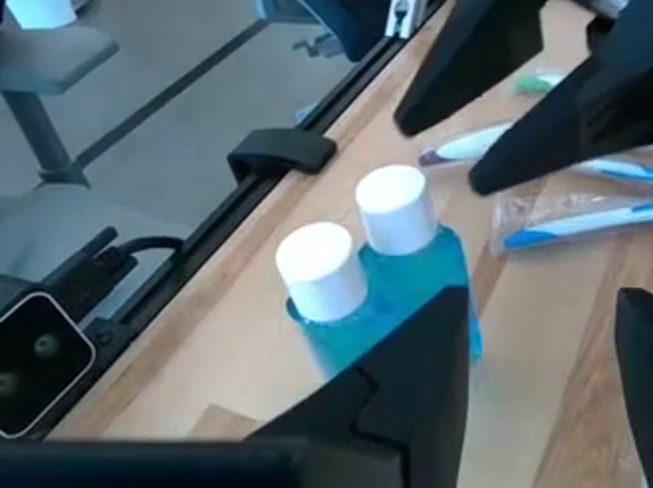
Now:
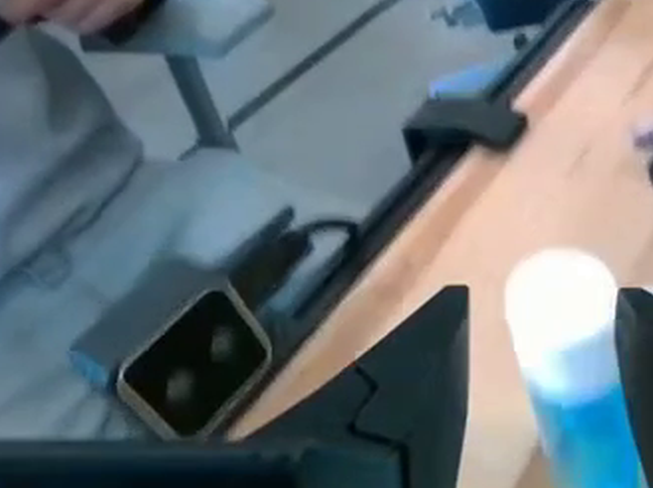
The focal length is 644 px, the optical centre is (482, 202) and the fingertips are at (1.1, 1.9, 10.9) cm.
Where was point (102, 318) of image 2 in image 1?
out of view
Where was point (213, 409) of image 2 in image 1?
[40, 408]
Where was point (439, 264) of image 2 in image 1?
[249, 273]
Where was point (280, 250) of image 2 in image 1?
[101, 265]
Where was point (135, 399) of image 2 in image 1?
out of view
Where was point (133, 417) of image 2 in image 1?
out of view
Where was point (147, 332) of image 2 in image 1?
out of view
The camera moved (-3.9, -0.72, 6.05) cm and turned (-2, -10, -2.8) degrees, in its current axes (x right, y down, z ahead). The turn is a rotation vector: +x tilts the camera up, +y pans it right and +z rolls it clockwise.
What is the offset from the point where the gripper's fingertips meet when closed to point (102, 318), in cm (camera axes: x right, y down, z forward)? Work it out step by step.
In image 1: out of view, so can't triangulate
Depth by eye ~ 19.6 cm
Right of the camera ~ -11.7 cm
Down from the camera ~ 3.6 cm
Offset = (right, down, depth) - fingertips = (-11.7, 3.6, 19.6) - (1.1, 1.9, 10.9) = (-12.8, 1.7, 8.7) cm
Is that point where the fingertips would close? no
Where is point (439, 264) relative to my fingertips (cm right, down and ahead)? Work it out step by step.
In image 1: (249, 273)
Lens distortion: small
Corrected for the turn = (249, 273) rotated by (2, 10, 2.8) degrees = (368, 239)
Parallax in x = 368 - 439 = -71 px
Pixels from centre = 368 - 482 = -114 px
Depth = (focal length * move right - pixels from centre * move ahead) / parallax = (644 * (-3.9) - (-114) * 6.05) / (-71) = (-2511.6 - (-689.7)) / (-71) = -1821.9 / (-71) = 25.7 cm
Right of the camera = (x - centre x) * depth / focal length = (439 - 482) * 25.7 / 644 = -1.7 cm
Down from the camera = (y - centre y) * depth / focal length = (264 - 202) * 25.7 / 644 = 2.5 cm
Offset = (right, down, depth) - fingertips = (-1.7, 2.5, 25.7) - (1.1, 1.9, 10.9) = (-2.8, 0.6, 14.8) cm
Is that point where the fingertips would close? no
